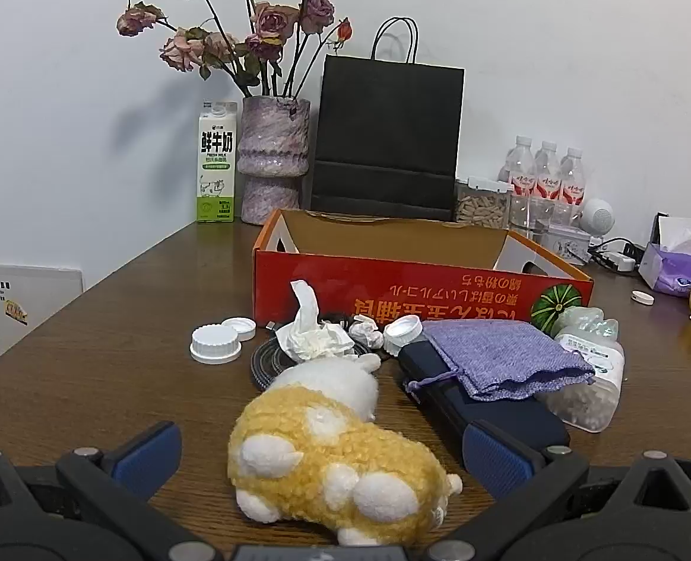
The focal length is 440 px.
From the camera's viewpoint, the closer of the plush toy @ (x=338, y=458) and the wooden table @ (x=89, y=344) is the plush toy.
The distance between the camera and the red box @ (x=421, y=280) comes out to 37.9 cm.
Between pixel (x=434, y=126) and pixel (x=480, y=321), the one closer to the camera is pixel (x=480, y=321).
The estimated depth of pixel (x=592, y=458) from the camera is 24.7 cm.
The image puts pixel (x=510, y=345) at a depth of 29.7 cm.
